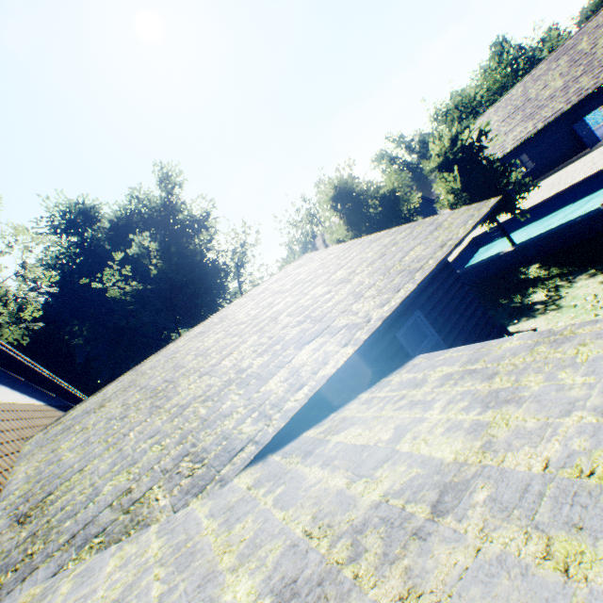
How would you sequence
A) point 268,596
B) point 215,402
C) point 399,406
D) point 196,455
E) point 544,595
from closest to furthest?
point 544,595 < point 268,596 < point 399,406 < point 196,455 < point 215,402

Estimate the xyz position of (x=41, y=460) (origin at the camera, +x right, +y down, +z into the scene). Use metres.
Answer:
(-4.99, 3.05, 5.80)

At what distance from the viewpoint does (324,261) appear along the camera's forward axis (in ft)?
32.6

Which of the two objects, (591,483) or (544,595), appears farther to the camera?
(591,483)

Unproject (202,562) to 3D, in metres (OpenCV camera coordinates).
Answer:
(-0.60, 1.59, 1.83)

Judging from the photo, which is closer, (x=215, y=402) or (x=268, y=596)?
(x=268, y=596)

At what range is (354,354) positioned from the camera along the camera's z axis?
4.07 metres

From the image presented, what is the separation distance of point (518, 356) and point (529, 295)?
9.32 metres

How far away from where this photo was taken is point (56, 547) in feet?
10.5

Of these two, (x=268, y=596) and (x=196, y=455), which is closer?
(x=268, y=596)

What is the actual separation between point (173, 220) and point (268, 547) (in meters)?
51.9

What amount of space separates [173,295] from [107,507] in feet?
111

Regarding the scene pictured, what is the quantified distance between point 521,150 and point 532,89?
5.30 m

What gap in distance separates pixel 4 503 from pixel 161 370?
10.8 feet

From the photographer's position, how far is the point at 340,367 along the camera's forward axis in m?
3.92

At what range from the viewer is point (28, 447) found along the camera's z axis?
6988mm

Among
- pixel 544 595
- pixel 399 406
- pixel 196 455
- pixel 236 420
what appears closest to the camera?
pixel 544 595

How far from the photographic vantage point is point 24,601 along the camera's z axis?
2.62 meters

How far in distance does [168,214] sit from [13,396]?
137 ft

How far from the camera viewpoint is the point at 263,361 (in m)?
5.02

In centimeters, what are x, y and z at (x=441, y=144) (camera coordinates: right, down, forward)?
(586, -657, 1263)

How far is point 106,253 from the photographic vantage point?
44.3 m

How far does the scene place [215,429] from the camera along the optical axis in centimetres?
383
